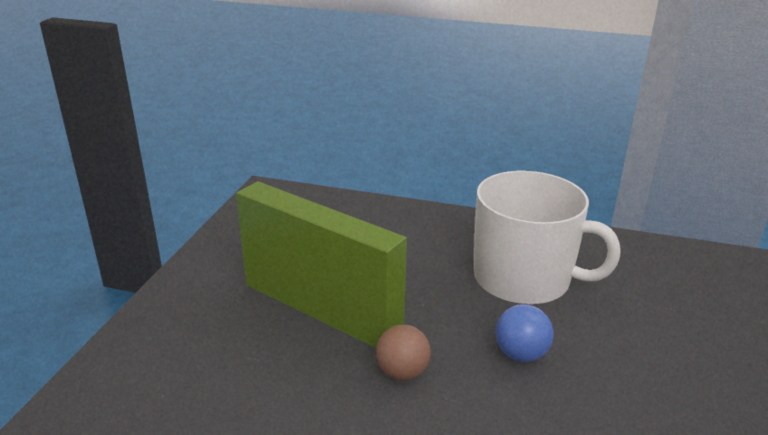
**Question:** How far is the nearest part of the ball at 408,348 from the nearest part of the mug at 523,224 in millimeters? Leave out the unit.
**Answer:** 105

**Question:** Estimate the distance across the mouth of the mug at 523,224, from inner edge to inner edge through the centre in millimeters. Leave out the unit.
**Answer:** 89

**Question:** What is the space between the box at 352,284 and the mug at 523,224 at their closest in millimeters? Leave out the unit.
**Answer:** 92

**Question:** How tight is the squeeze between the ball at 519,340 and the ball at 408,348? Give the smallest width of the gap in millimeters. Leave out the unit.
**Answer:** 53

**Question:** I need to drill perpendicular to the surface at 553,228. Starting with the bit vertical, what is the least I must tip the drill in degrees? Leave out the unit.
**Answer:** 90

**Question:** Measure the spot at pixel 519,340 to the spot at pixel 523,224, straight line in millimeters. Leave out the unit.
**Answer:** 96

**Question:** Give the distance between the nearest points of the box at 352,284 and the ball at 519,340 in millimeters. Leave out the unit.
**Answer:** 71

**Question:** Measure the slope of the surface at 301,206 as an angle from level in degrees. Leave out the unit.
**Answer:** 0

